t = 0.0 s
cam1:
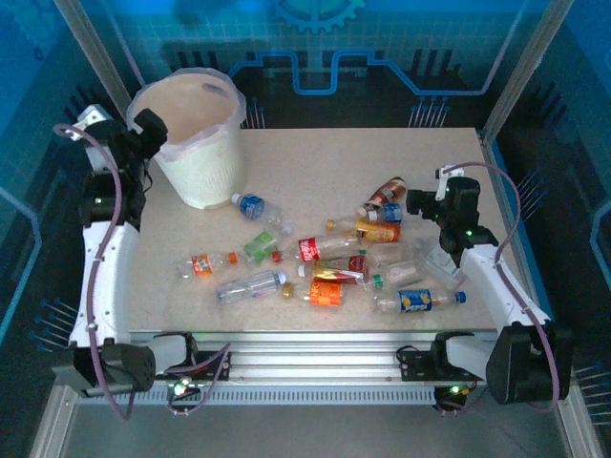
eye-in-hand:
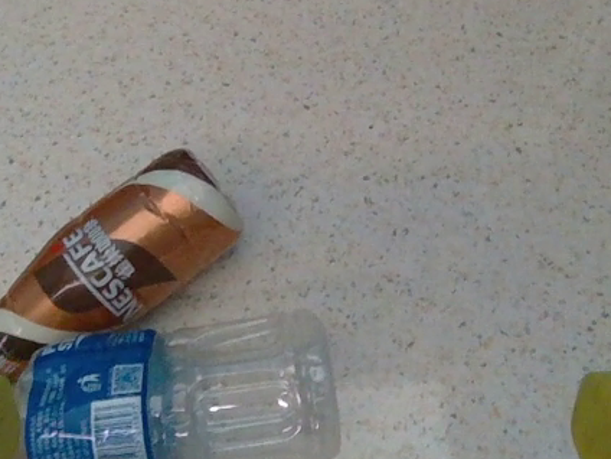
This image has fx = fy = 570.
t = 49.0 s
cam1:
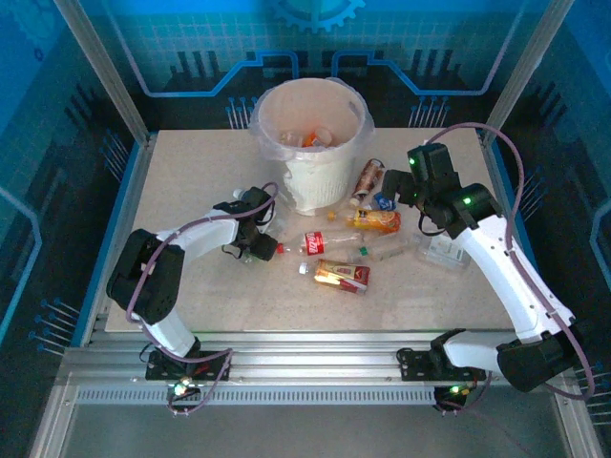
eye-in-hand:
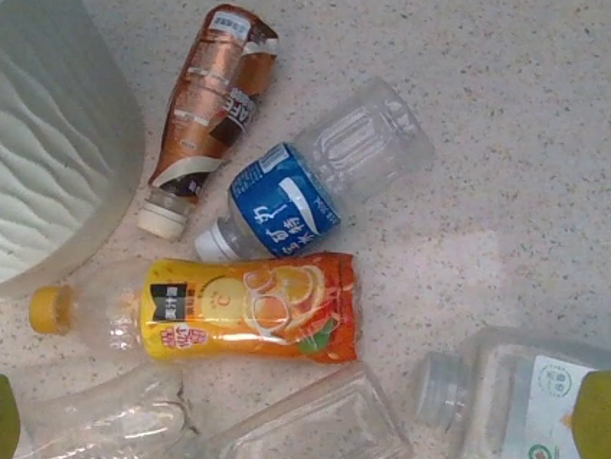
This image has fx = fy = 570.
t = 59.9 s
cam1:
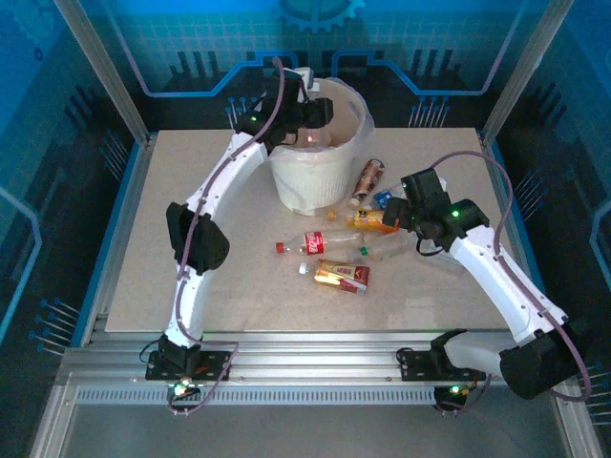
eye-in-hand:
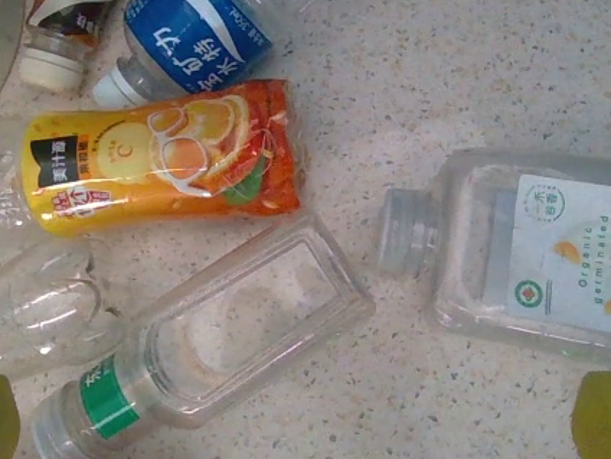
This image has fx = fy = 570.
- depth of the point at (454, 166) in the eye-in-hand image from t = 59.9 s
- 0.249 m
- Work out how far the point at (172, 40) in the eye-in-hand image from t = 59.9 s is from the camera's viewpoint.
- 0.254 m
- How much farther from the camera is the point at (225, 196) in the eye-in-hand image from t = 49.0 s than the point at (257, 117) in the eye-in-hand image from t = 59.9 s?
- 0.166 m
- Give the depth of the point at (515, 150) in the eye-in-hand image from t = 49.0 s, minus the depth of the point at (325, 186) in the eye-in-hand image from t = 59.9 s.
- 0.099 m
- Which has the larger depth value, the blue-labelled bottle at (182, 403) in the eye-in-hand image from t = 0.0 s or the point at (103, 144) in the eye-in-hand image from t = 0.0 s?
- the point at (103, 144) in the eye-in-hand image from t = 0.0 s
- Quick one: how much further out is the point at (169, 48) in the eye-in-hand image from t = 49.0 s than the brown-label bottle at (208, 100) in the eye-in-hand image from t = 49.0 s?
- 0.077 m
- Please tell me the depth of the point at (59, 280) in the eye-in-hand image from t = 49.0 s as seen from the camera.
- 0.397 m
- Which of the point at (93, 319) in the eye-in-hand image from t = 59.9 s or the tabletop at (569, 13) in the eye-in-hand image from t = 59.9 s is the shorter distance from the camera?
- the point at (93, 319) in the eye-in-hand image from t = 59.9 s
